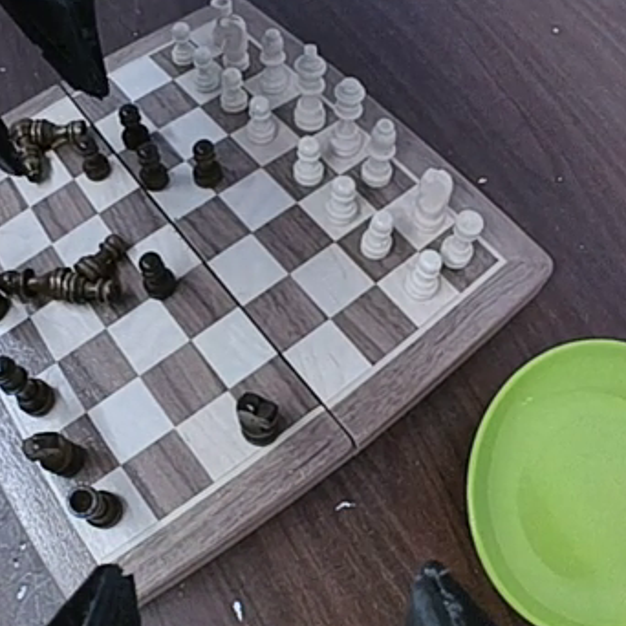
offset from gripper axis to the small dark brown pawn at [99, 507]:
left: 6.5 cm, down: 9.6 cm
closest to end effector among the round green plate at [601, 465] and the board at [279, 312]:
the board
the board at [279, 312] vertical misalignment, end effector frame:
down: 5.3 cm
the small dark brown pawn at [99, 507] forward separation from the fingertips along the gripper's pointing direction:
10.8 cm
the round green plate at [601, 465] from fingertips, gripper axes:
right: 16.6 cm, down: 11.0 cm, forward: 13.8 cm
